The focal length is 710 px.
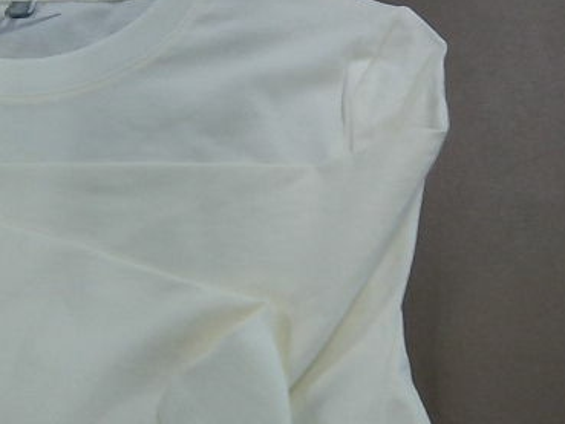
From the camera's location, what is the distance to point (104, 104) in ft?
1.264

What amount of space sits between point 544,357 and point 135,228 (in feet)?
0.689

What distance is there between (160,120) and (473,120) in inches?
6.51

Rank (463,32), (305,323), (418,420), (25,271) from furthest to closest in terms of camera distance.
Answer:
(463,32), (25,271), (305,323), (418,420)

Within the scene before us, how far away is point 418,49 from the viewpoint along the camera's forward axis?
378 mm

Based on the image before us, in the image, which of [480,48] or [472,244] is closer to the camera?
[472,244]

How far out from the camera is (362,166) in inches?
13.41

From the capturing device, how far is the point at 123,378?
1.107ft

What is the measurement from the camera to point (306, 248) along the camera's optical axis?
13.75 inches

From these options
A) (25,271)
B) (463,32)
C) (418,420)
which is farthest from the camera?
(463,32)

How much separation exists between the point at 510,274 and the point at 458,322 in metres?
0.036

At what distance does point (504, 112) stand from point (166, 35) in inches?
7.38

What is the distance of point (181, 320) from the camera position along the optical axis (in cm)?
34.3

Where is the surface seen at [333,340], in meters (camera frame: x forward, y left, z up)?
(0.326, -0.023, -0.060)

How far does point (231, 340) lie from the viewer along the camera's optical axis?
0.331 meters

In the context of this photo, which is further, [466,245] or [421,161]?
[466,245]

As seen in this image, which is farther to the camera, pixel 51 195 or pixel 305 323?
pixel 51 195

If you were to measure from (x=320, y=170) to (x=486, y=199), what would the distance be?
86mm

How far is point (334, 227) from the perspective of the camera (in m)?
0.343

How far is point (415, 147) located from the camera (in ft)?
1.050

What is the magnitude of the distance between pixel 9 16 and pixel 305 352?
249 millimetres

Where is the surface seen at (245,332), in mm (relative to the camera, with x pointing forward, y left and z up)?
(332, 17, -56)

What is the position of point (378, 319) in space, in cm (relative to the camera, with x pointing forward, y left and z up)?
(32.5, -4.5, -5.0)
